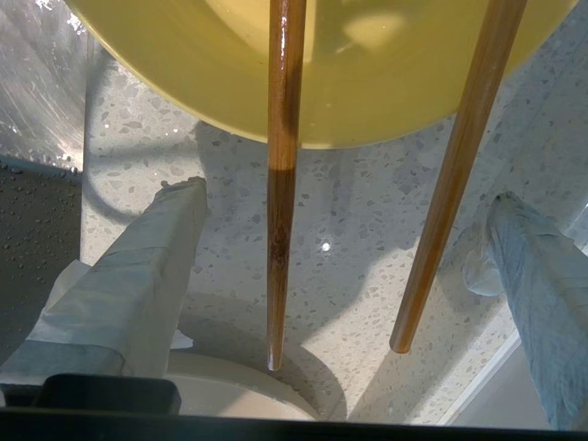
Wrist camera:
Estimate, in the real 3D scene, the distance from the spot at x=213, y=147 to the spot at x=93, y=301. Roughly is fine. about 8cm
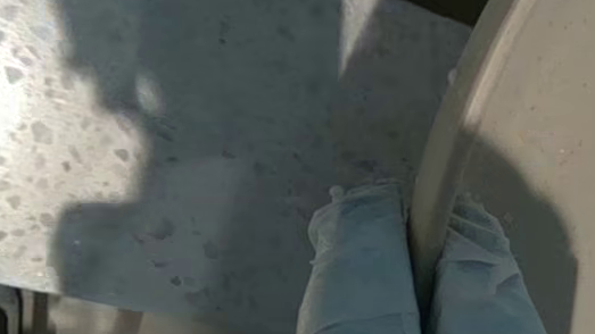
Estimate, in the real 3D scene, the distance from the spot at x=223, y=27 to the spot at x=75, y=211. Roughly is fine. about 6cm
